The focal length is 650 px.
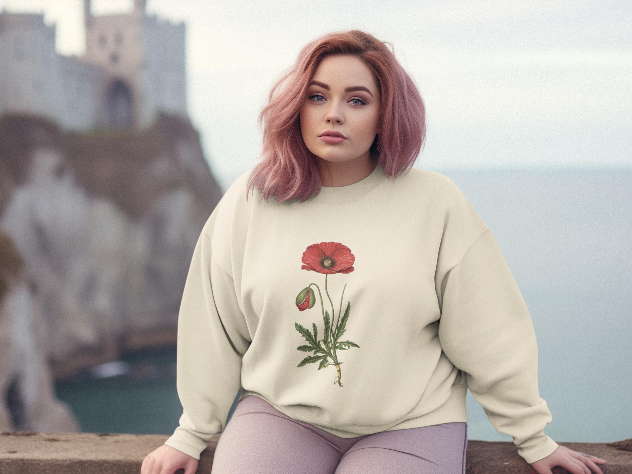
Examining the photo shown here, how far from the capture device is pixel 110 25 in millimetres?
27831

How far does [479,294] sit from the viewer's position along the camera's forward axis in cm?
138

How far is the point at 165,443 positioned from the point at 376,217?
0.69 metres

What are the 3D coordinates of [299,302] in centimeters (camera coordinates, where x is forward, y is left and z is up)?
(136, 3, -14)

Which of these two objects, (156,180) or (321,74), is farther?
(156,180)

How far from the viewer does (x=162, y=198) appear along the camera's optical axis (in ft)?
85.2

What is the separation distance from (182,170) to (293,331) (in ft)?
86.1

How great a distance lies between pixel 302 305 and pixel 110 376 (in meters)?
24.4

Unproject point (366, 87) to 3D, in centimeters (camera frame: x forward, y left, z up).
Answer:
(136, -11, 32)

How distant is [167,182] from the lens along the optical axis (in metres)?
26.1

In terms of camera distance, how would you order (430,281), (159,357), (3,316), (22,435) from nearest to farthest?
(430,281), (22,435), (3,316), (159,357)

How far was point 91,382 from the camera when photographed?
2361cm

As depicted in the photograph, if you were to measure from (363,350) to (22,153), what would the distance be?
23.8 meters

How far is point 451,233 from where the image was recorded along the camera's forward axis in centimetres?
137

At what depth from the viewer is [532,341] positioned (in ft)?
4.60

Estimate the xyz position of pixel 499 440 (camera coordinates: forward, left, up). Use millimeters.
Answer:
(1557, -443, -492)

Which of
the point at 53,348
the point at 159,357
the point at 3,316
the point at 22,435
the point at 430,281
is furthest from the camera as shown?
the point at 159,357

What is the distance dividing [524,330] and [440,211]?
317 mm

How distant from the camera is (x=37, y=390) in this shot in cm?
1536

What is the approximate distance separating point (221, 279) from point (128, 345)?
25.2 meters

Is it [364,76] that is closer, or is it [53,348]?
[364,76]

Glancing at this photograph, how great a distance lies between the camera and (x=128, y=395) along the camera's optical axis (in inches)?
955

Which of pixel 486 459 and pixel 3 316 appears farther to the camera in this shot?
pixel 3 316
